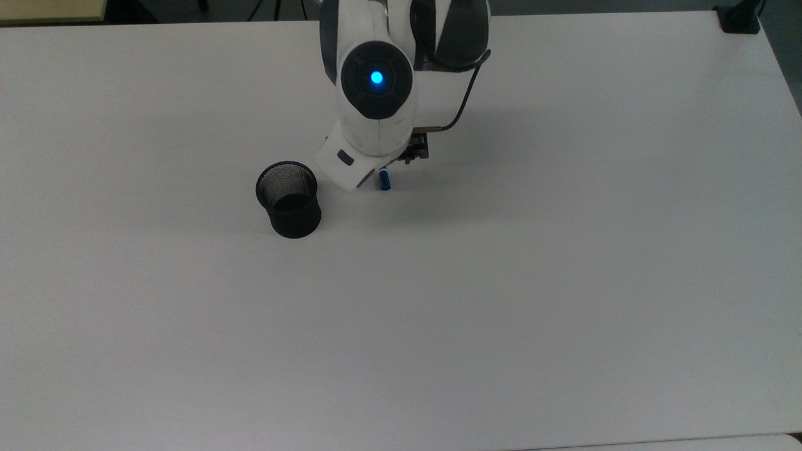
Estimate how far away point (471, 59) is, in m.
0.608
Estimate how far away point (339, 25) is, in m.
0.571
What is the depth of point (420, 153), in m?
0.803
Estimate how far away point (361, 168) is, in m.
0.668
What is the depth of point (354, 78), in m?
0.530
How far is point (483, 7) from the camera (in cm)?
58.4
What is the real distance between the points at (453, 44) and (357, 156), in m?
0.173
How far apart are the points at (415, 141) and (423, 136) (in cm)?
1.3
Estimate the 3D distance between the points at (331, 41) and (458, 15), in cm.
13.4
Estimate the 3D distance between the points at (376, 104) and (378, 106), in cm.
0.3
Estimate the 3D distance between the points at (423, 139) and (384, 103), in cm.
24.9
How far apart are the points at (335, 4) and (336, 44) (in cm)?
4.2
